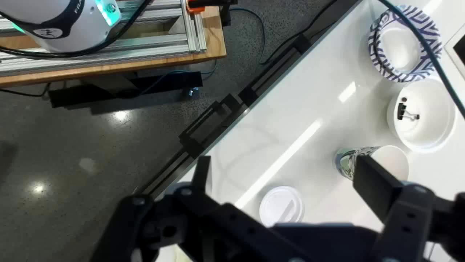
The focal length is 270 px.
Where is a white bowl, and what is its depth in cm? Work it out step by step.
Position in the image: (423, 134)
Edge pixels: (403, 88), (444, 144)
Span in pixels = sqrt((444 - 403)**2 + (144 - 88)**2) = 69 px
Actual span ~ 13.8 cm
Distance from the camera = focal length * actual span / span in pixels = 270 * 13.8 / 69 = 54.0 cm
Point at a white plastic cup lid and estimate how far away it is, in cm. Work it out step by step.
Position in the image: (281, 206)
Edge pixels: (259, 209), (302, 202)
Span in pixels = sqrt((302 - 259)**2 + (209 - 202)**2) = 44 px
Actual span ~ 8.8 cm
Distance from the camera = focal length * actual span / span in pixels = 270 * 8.8 / 44 = 54.0 cm
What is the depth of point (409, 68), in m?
0.54
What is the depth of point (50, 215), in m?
1.21
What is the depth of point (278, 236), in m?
0.08
